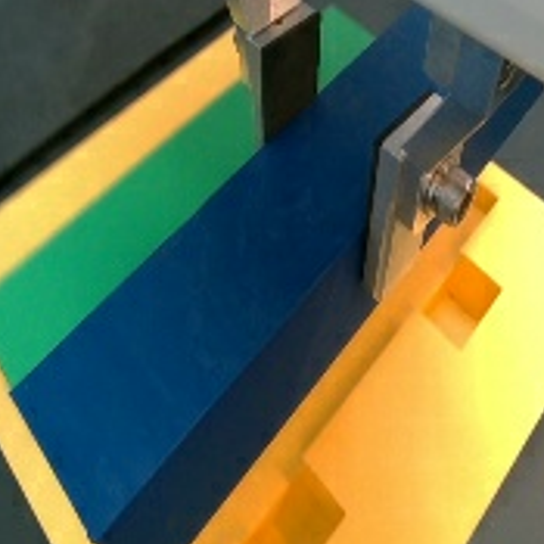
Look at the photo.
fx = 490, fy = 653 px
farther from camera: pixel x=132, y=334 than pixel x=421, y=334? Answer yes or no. No
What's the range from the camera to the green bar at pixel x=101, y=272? 7.5 in
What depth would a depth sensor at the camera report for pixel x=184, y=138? 8.7 in
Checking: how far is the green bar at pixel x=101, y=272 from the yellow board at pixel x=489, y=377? 6.1 in
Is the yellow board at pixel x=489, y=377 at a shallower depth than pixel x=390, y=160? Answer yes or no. No
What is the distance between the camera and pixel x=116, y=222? 7.9 in
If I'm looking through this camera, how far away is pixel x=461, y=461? 6.9 in
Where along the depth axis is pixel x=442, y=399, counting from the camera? 7.3 in
